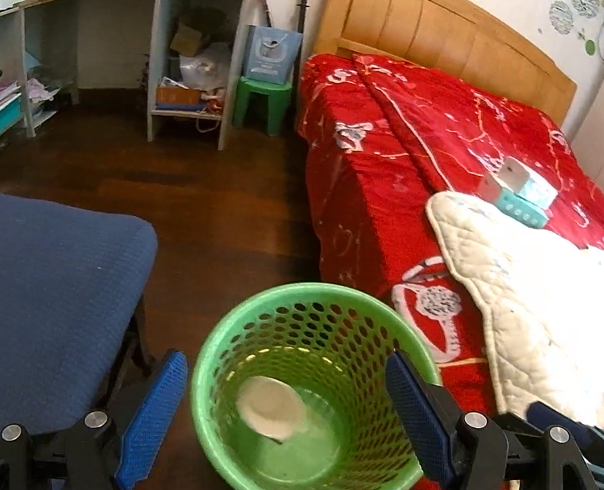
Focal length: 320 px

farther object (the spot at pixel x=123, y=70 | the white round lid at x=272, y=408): the spot at pixel x=123, y=70
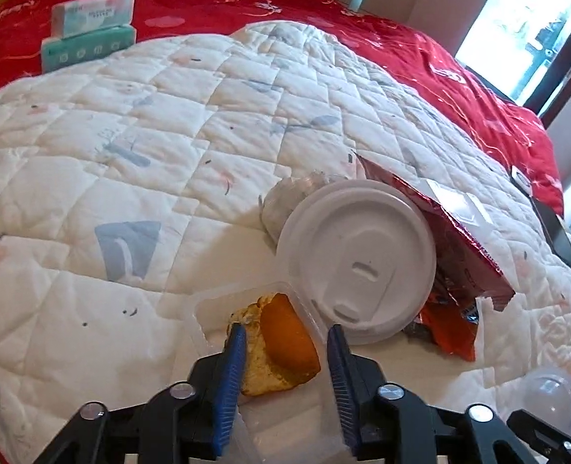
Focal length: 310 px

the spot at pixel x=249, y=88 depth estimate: 34.4 centimetres
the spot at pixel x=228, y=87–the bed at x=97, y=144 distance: 18.1 centimetres
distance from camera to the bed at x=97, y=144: 20.8 centimetres
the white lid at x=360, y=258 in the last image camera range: 15.3 centimetres
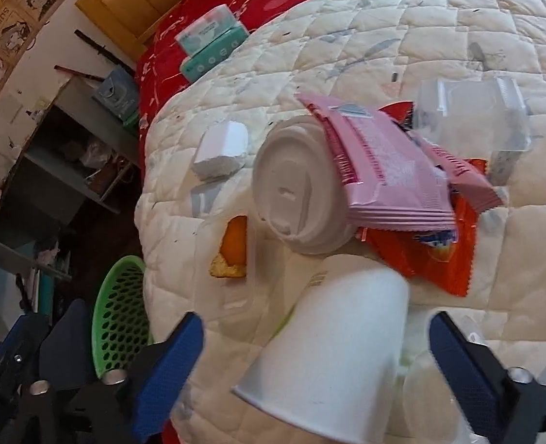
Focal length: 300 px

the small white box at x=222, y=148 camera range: 28.8 centimetres
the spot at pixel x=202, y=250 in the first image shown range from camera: 98.2 centimetres
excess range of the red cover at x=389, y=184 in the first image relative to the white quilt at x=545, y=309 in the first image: 27.9 centimetres
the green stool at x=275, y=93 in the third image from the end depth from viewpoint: 143.2 centimetres
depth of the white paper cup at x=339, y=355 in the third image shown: 10.8 centimetres
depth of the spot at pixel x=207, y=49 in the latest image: 51.9 centimetres
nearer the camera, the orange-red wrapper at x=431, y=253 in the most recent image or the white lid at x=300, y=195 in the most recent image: the orange-red wrapper
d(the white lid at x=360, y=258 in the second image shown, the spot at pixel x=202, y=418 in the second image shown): 11.0 centimetres
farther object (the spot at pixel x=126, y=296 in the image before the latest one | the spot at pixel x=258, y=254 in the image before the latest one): the spot at pixel x=258, y=254 in the image before the latest one
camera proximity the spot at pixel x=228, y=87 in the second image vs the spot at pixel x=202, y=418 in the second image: the spot at pixel x=202, y=418 in the second image
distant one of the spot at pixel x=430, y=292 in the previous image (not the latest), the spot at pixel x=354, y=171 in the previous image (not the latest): the spot at pixel x=354, y=171 in the previous image (not the latest)
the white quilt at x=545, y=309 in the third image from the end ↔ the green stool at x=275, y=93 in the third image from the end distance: 144.0 centimetres
